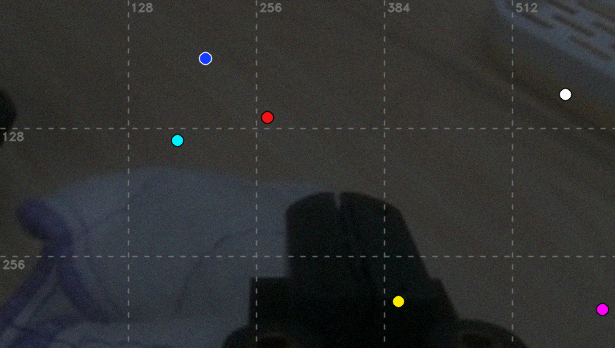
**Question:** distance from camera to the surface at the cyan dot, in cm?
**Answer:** about 27.0 cm

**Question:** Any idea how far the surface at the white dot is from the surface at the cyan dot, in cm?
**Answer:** about 16.9 cm

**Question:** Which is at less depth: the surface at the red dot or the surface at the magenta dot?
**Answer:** the surface at the magenta dot

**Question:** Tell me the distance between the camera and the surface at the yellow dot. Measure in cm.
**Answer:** about 7.6 cm

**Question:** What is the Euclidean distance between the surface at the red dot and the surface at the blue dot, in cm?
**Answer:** about 5.6 cm

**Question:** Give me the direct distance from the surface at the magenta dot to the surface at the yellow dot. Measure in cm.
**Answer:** about 16.0 cm

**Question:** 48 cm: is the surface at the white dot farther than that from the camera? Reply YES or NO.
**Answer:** NO

